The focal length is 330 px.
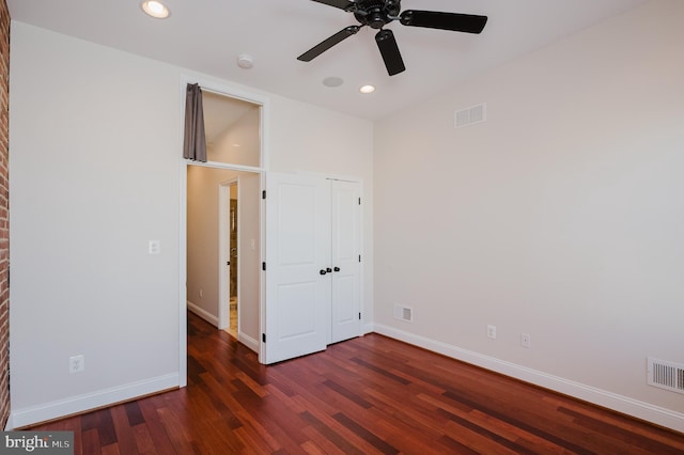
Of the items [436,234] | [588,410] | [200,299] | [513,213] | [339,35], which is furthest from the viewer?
[200,299]

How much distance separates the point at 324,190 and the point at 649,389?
3505 mm

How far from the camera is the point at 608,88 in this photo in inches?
105

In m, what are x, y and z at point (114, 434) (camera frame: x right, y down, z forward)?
(-1.64, 1.50, 2.39)

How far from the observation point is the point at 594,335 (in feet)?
8.98

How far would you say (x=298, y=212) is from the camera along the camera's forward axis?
13.0 ft

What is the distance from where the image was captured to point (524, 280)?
318 centimetres

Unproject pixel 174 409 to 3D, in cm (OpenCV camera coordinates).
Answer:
(-138, 150, 271)

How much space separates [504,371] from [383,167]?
9.40ft

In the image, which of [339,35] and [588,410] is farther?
[588,410]

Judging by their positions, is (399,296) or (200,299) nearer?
(399,296)

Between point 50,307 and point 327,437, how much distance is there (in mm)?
2359

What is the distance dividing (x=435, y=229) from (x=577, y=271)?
1482mm

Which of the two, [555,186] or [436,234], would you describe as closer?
[555,186]

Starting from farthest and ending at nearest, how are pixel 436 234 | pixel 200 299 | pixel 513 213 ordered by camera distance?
pixel 200 299 > pixel 436 234 > pixel 513 213

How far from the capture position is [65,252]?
104 inches

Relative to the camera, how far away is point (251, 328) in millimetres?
4070

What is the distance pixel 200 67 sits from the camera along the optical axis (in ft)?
10.6

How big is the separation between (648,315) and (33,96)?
16.3 feet

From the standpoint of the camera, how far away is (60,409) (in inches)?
102

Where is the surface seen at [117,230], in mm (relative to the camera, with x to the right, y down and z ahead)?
(-1951, 23, 2859)

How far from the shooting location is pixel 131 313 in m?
2.91

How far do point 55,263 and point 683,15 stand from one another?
5020mm
